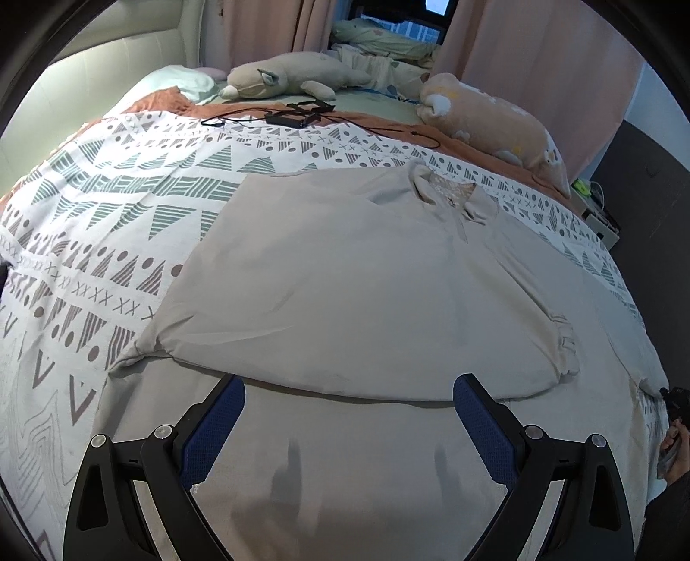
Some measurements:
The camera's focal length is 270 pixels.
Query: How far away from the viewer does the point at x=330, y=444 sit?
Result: Approximately 172 mm.
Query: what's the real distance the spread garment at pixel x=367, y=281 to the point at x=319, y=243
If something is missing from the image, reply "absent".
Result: Estimated: 68 mm.
